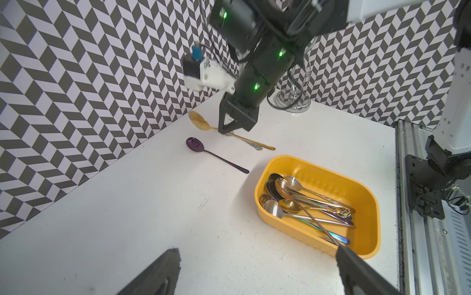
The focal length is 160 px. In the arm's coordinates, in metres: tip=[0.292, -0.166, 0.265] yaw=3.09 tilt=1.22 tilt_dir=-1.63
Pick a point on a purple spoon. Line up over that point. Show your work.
Purple spoon: pixel (195, 145)
Going straight down, the gripper lands: below the image
Error right in the image ~ -0.146 m
Error up in the image ~ 0.331 m
Image right, in the arm's axes = (cos(yaw), sin(yaw)) = (cos(3.09), sin(3.09)) = (-0.999, 0.052)
Image up, in the arm's axes = (-sin(yaw), cos(yaw)) = (-0.052, -0.999)
Move = error right * image right + error up * image up = -0.146 * (-0.999, 0.052) + 0.331 * (-0.052, -0.999) = (0.129, -0.338) m
Goal = tip + move = (0.292, -0.166) + (0.129, -0.338) = (0.421, -0.504) m
Length of the move = sqrt(0.129**2 + (-0.338)**2) = 0.362 m
Lined up already (within 0.02 m)? 0.362 >= 0.02, so no
